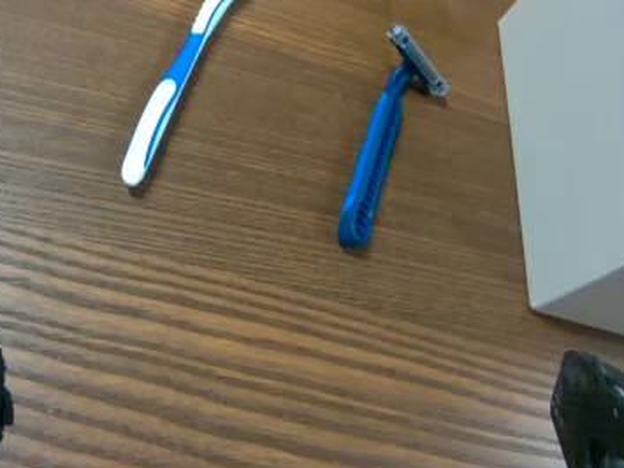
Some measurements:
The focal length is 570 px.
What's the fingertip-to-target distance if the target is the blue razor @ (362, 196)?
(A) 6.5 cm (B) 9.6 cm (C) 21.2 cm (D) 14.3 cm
(D)
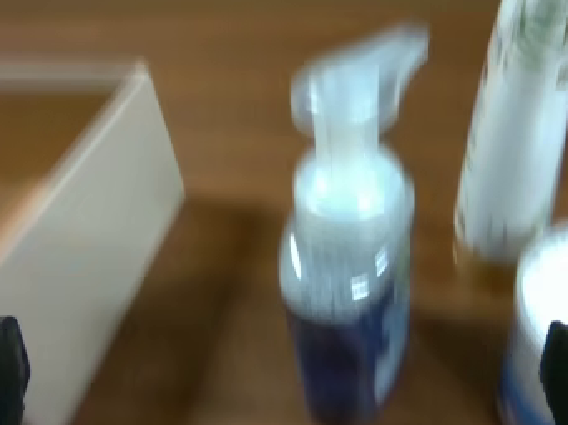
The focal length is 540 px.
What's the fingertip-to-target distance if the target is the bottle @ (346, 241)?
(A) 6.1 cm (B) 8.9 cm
(B)
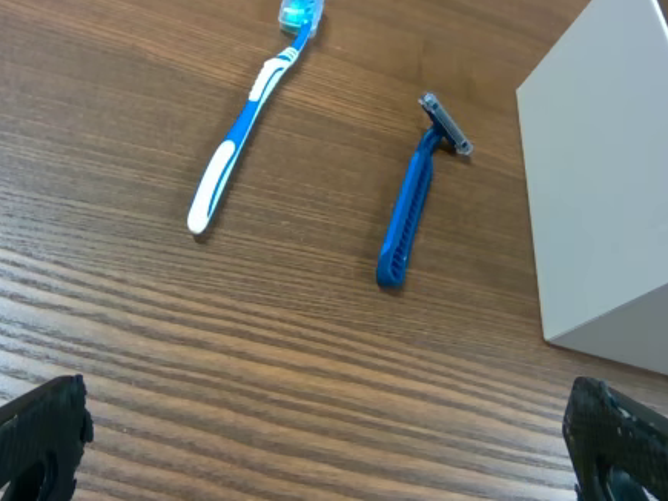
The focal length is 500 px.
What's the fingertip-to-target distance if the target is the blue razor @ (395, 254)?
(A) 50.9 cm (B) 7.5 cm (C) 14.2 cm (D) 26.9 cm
(C)
